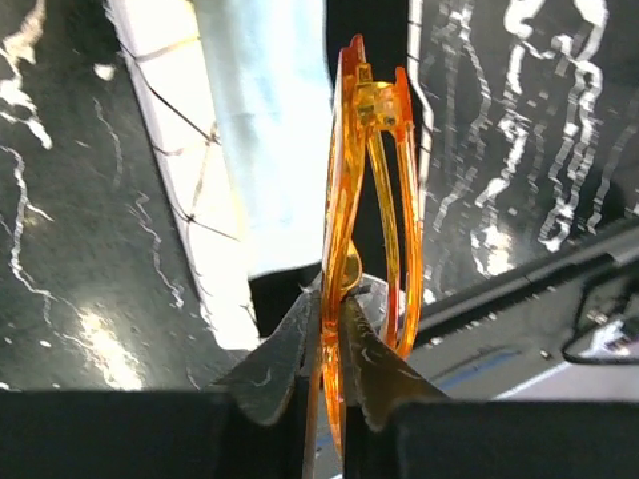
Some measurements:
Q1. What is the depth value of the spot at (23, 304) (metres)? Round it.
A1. 0.23

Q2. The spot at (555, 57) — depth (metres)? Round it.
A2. 0.27

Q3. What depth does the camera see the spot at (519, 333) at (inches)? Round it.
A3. 17

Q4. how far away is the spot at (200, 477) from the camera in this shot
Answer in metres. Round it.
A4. 0.04

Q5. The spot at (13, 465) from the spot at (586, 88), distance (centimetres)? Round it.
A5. 33

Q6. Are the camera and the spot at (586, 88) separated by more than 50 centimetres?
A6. no

